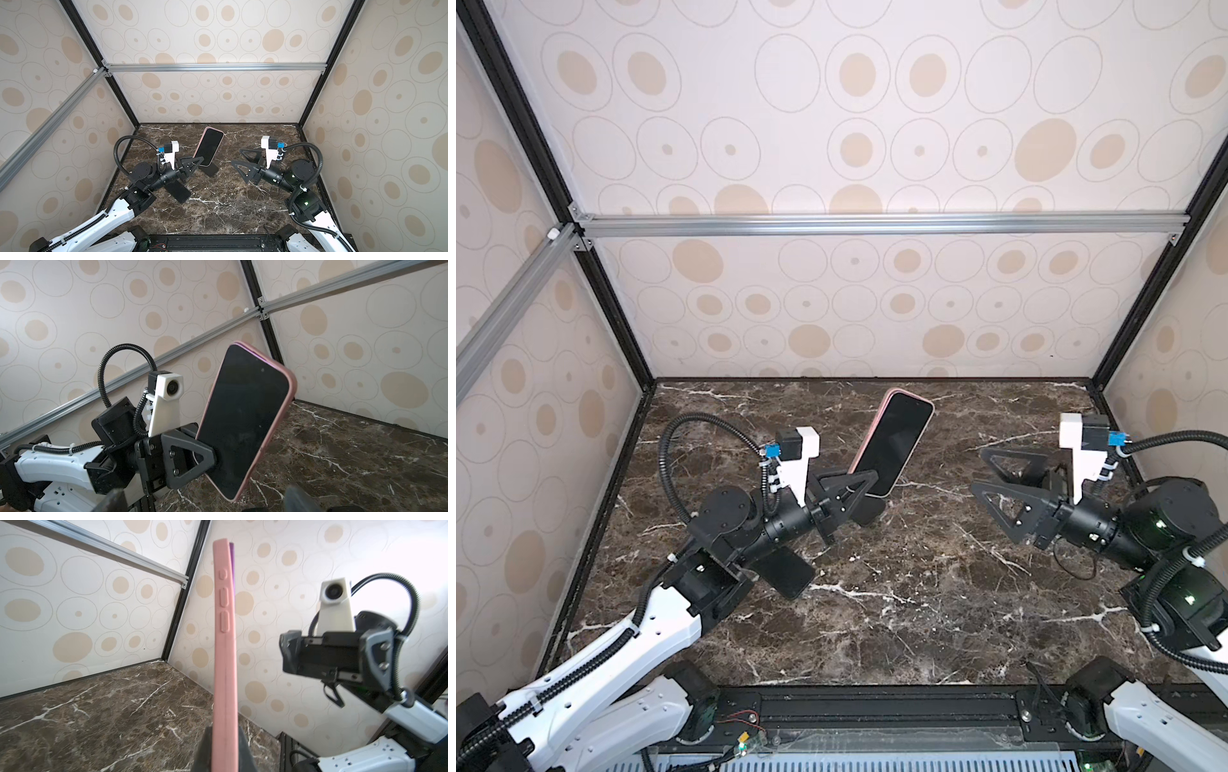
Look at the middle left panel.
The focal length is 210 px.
The cased phone at (246, 420): still ahead of the fingertips after they advance 20 centimeters in the direction they face?
1. No
2. Yes
1
Exercise: find the lateral displacement from the fingertips to the cased phone at (246, 420).
1. left 4.0 centimeters
2. right 4.0 centimeters
2
